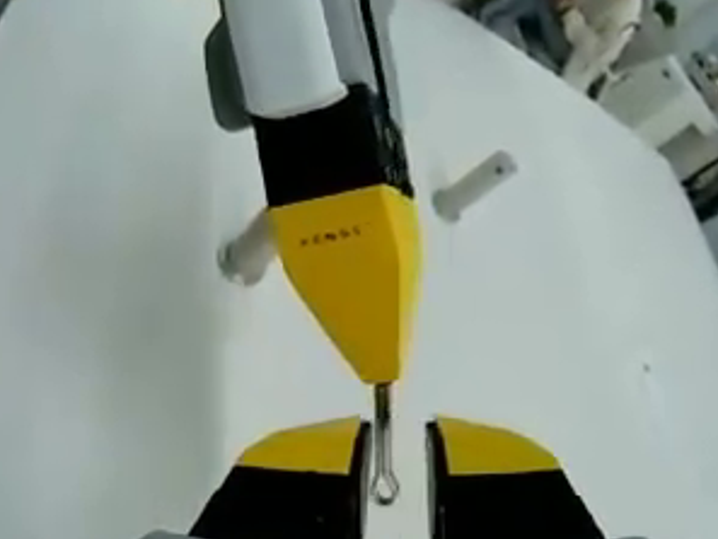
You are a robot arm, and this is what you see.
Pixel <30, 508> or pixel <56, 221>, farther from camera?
pixel <56, 221>
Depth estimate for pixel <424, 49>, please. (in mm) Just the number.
488
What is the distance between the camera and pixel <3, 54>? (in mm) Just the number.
209
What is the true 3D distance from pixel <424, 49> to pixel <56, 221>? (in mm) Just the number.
407
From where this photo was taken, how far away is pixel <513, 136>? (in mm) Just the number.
518
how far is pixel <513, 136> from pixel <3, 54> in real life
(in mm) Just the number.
476
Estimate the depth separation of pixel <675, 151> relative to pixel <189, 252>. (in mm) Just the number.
2990
